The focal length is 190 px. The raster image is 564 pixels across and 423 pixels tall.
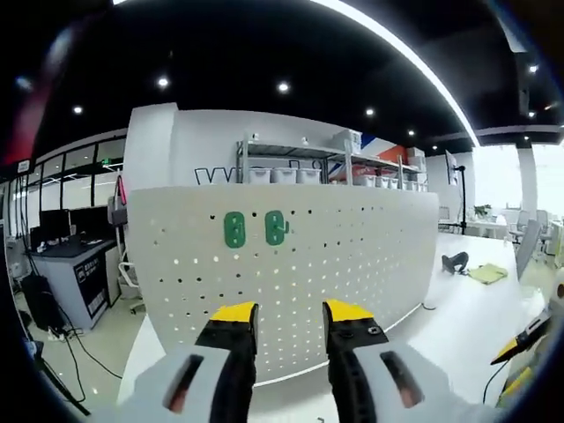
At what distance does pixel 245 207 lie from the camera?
0.734ft

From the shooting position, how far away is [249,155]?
252.3cm

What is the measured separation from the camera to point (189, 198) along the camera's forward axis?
197mm

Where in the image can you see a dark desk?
[65,255]

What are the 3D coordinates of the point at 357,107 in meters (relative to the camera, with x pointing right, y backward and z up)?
(1.317, -2.883, 2.010)

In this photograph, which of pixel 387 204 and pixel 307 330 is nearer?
pixel 307 330

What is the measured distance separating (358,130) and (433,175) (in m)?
2.869

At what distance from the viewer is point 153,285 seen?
0.598 ft

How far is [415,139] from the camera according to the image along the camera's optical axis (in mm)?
3867

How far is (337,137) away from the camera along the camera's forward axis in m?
2.863

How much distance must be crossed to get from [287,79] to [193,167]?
1868 mm

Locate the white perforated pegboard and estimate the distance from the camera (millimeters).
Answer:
(352,255), 295 millimeters

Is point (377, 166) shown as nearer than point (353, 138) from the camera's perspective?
No

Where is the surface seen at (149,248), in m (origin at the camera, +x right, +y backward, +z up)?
(-0.168, -0.180, -0.040)

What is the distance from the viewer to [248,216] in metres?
0.226

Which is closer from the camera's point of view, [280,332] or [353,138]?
[280,332]

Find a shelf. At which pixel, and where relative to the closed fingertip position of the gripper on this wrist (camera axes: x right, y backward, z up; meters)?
[301, 152], offset (0.218, -2.436, 0.962)

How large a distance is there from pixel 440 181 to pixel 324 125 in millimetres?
3831

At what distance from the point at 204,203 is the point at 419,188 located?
15.397ft

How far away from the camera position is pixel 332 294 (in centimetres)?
28.7
